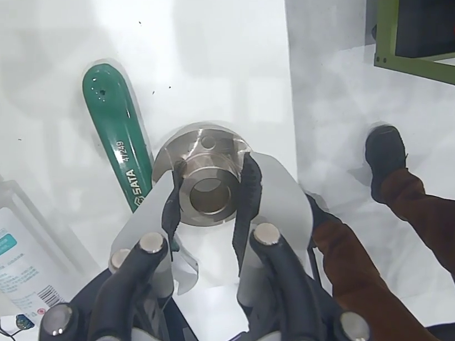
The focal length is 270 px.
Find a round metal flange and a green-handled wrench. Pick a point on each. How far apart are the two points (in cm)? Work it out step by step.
Round metal flange: at (205, 160), depth ≈ 12.3 cm
Green-handled wrench: at (118, 144), depth ≈ 13.5 cm
Gap across the image ≈ 4.5 cm
Depth gap = 13.5 − 12.3 = 1.2 cm
Straight-line distance = √(gap across the image² + depth gap²) = √(4.5² + 1.2²) = 4.7 cm
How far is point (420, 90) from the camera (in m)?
0.752
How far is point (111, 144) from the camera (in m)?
0.135
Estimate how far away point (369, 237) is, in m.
1.022
